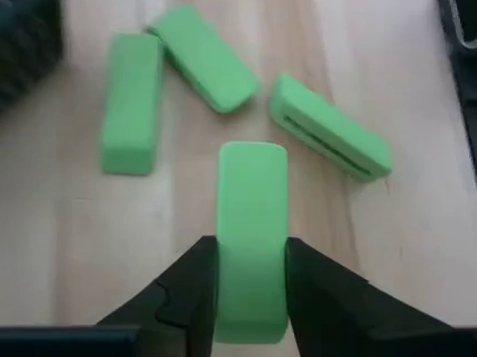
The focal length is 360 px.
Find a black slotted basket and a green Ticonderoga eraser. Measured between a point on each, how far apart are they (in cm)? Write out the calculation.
Black slotted basket: at (2, 55), depth ~ 11.5 cm
Green Ticonderoga eraser: at (356, 149), depth ~ 14.2 cm
Gap across the image ~ 12.6 cm
Depth gap = 14.2 - 11.5 = 2.7 cm
Total distance = sqrt(gap across the image**2 + depth gap**2) = sqrt(12.6**2 + 2.7**2) = 12.9 cm
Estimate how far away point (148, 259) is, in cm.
14.5
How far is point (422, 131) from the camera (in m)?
0.170
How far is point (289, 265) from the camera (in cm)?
9.5
